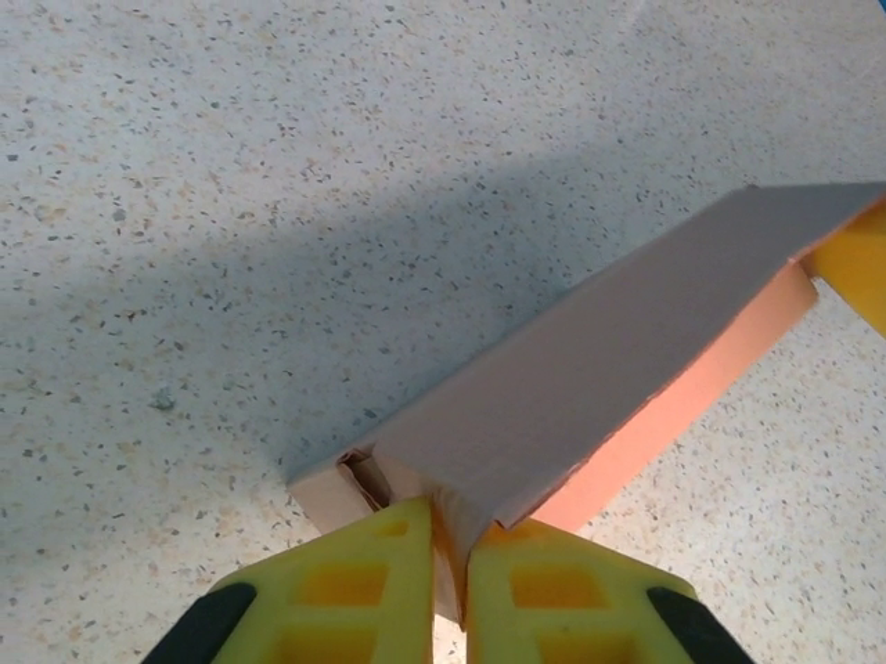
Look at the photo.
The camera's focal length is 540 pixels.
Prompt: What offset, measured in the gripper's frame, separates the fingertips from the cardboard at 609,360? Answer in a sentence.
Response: The end effector reaches the cardboard at 609,360 with its fingertips after moving 3.2 cm to the right, 1.7 cm up and 2.9 cm forward.

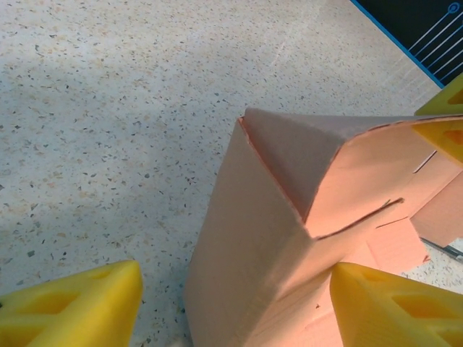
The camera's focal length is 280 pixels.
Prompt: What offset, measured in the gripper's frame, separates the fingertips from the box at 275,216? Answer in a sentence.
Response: The end effector reaches the box at 275,216 with its fingertips after moving 1.0 cm to the right, 3.2 cm up and 1.1 cm back.

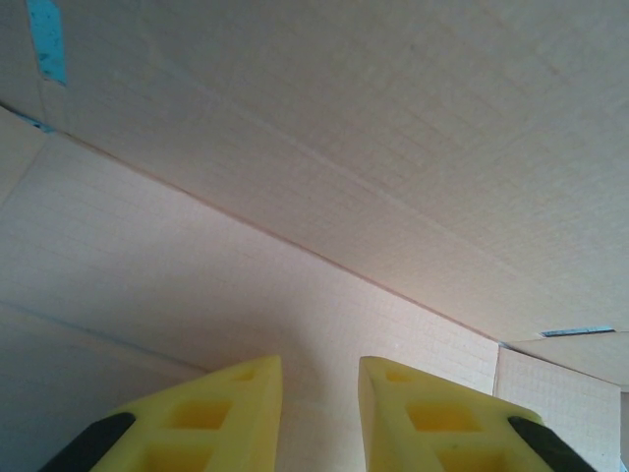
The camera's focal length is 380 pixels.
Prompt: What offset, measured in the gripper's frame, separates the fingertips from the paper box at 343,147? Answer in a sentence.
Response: The end effector reaches the paper box at 343,147 with its fingertips after moving 0.4 cm to the right, 5.7 cm up and 0.3 cm back.

